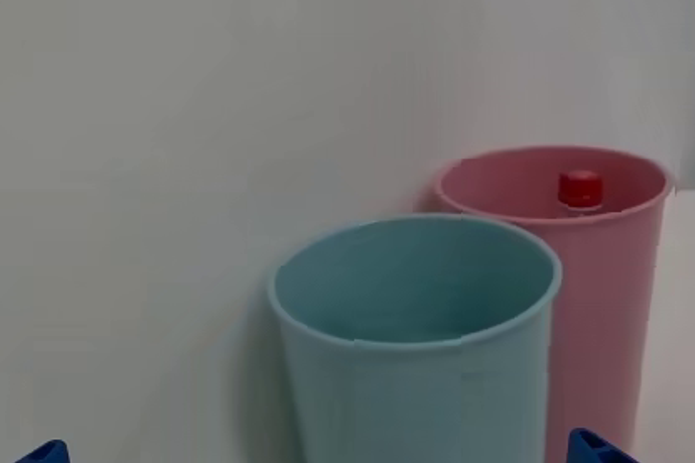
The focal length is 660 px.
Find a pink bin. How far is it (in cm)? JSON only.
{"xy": [620, 283], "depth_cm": 44.2}
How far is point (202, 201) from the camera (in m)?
0.379
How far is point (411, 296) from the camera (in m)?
0.463
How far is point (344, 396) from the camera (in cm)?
33.8
